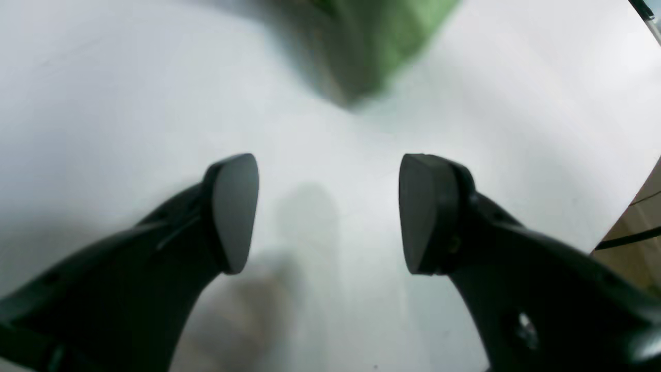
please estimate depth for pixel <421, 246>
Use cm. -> Around 8.4 centimeters.
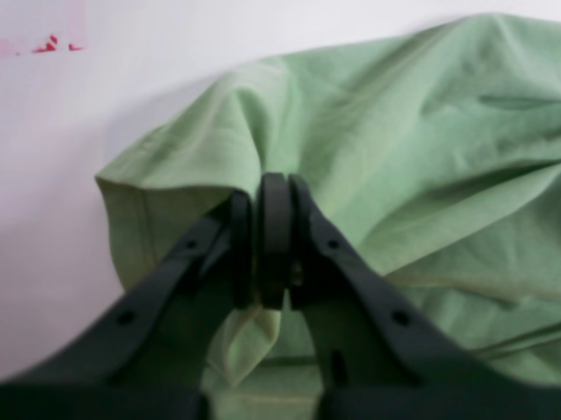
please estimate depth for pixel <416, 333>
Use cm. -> Around 5.9 centimeters.
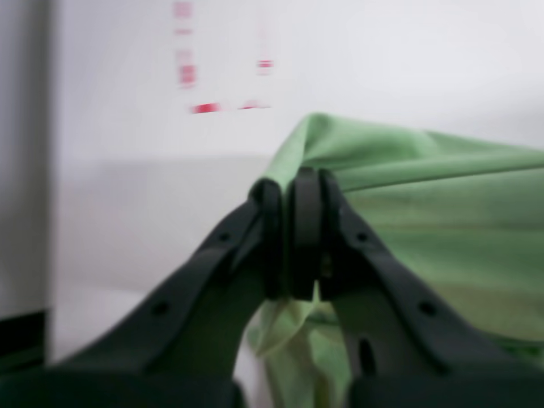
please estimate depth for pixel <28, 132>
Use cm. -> Around 43.5 centimeters.
